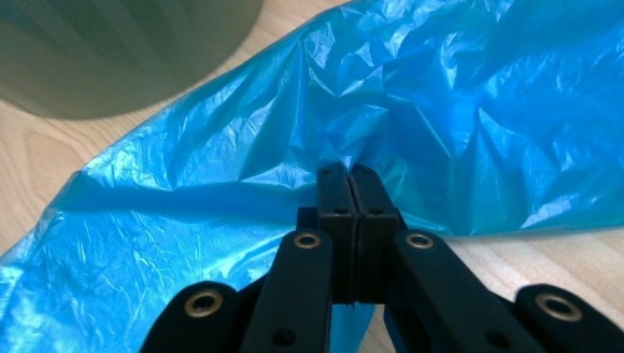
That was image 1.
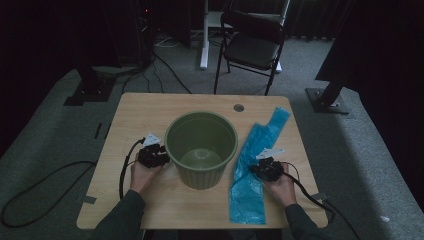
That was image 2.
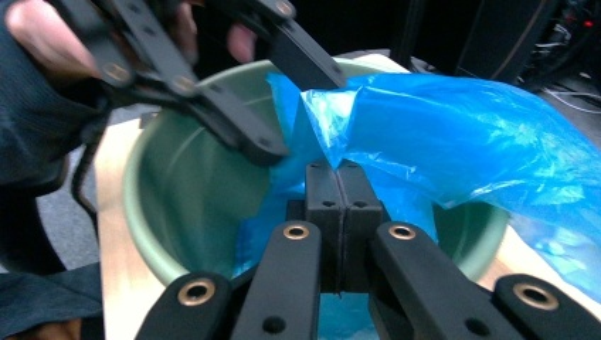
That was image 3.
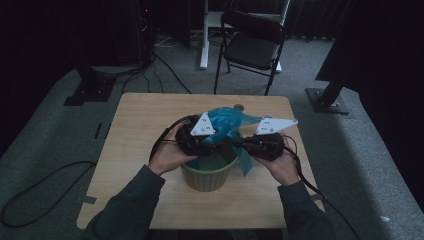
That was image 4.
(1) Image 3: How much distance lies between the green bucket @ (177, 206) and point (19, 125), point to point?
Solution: 12.1 cm
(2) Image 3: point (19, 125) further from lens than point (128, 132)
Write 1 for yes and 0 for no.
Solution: 0
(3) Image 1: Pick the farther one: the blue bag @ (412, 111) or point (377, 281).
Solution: the blue bag @ (412, 111)
